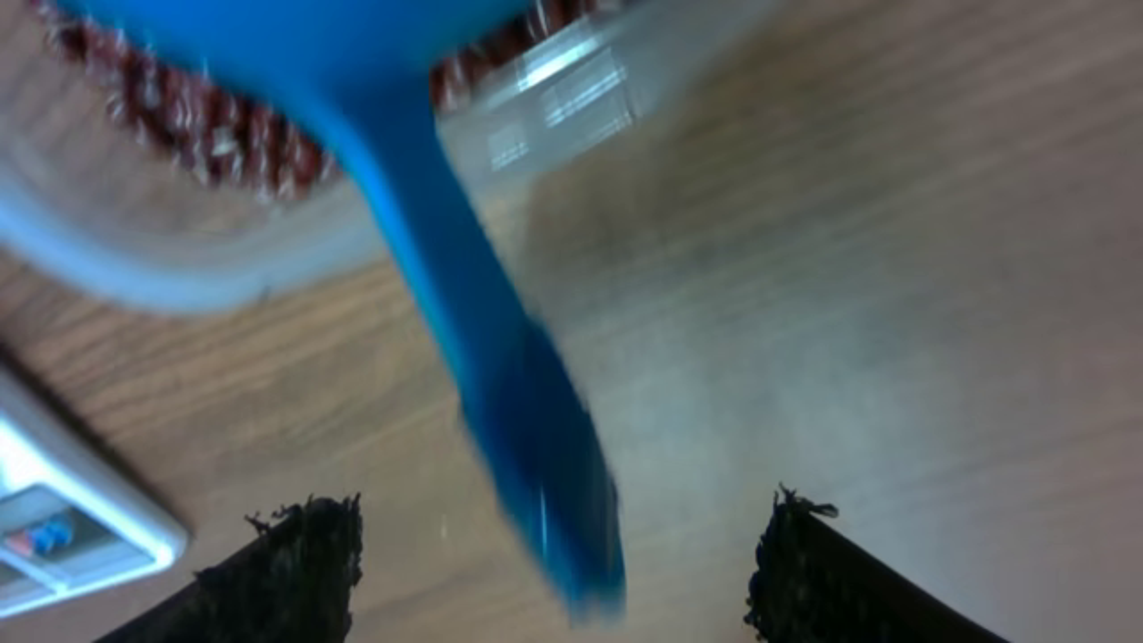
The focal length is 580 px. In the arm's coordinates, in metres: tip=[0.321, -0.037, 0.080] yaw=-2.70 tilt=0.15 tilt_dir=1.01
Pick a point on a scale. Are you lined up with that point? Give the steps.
Scale: at (90, 536)
Where the gripper would land: (605, 295)
Offset right in the image ≈ -0.210 m
Offset up in the image ≈ -0.119 m
Image right, in the arm's axes = (cos(yaw), sin(yaw)) = (cos(-2.70), sin(-2.70)) = (-0.904, -0.427)
Image up, in the arm's axes = (-sin(yaw), cos(yaw)) = (0.427, -0.904)
Move = offset right * image right + offset up * image up = -0.210 * (-0.904, -0.427) + (-0.119) * (0.427, -0.904) = (0.139, 0.197) m
Goal = tip + move = (0.321, -0.037) + (0.139, 0.197) = (0.460, 0.160) m
Length of the move = sqrt(0.139^2 + 0.197^2) = 0.241 m
Lined up (within 0.02 m)? 0.241 >= 0.02, so no
